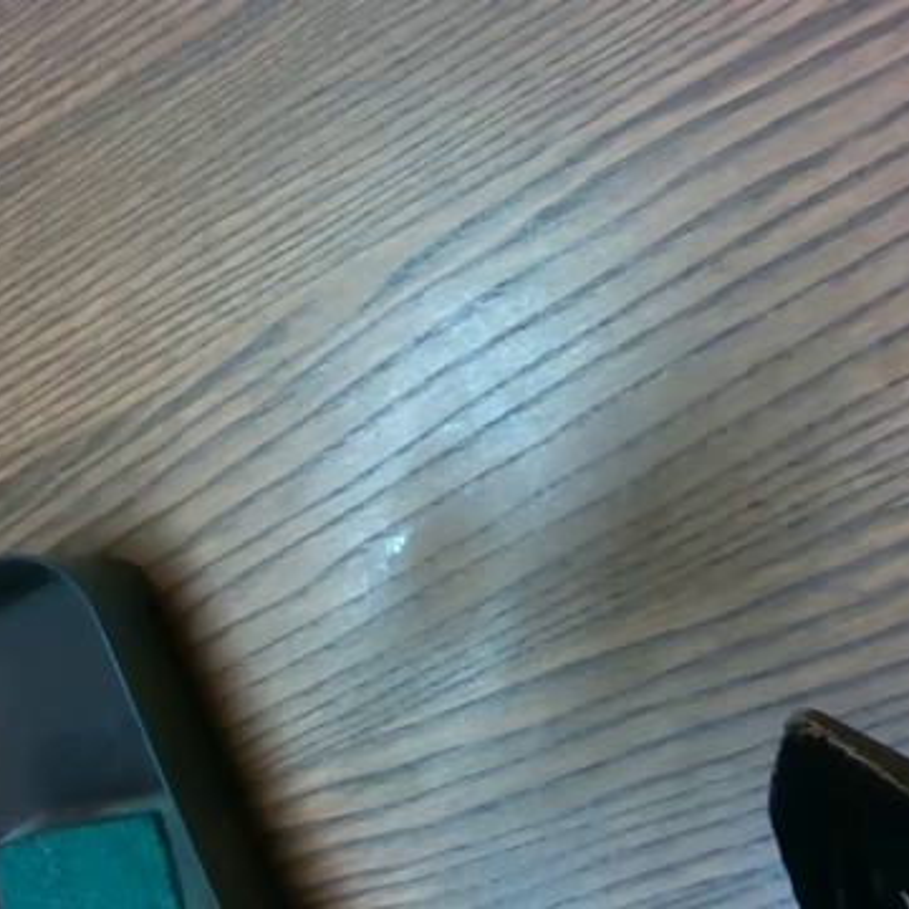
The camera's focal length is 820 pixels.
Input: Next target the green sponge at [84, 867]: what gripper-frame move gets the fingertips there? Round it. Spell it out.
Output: Left by three inches, down by six inches and forward by four inches.
